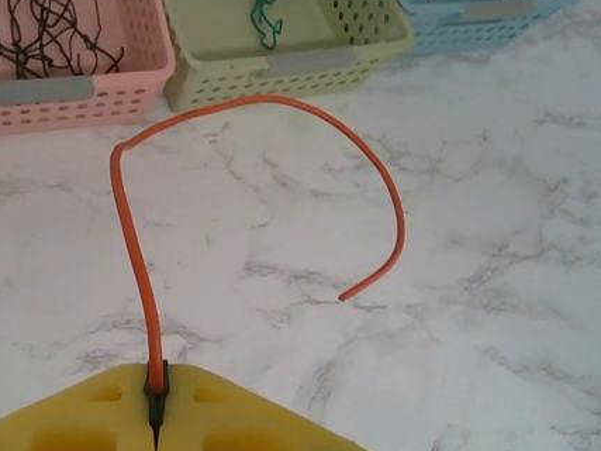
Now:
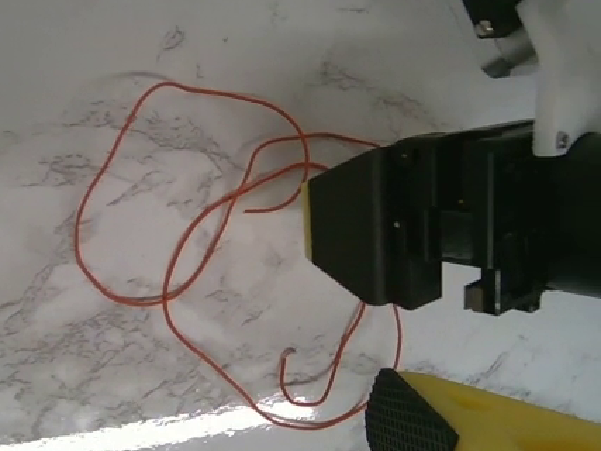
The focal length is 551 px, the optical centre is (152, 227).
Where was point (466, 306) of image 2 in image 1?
moved
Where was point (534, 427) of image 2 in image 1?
on the gripper
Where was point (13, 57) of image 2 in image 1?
[54, 299]
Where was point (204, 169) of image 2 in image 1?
[180, 344]
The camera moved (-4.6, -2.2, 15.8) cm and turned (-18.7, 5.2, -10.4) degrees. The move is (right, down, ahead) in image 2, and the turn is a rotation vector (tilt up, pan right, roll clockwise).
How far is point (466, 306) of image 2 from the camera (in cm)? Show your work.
In image 1: it moved, so can't triangulate
Depth ≈ 19.1 cm
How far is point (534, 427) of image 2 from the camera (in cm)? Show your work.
In image 1: it moves with the camera, so can't triangulate
Depth ≈ 7.2 cm
